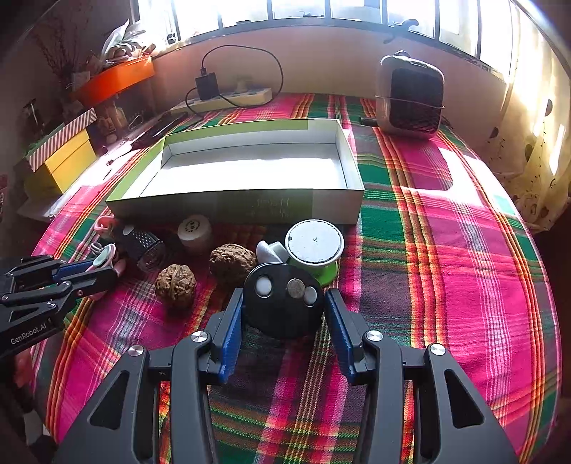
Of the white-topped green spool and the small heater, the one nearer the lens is the white-topped green spool.
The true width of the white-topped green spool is 3.5 cm.
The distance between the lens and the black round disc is 10.6 cm.
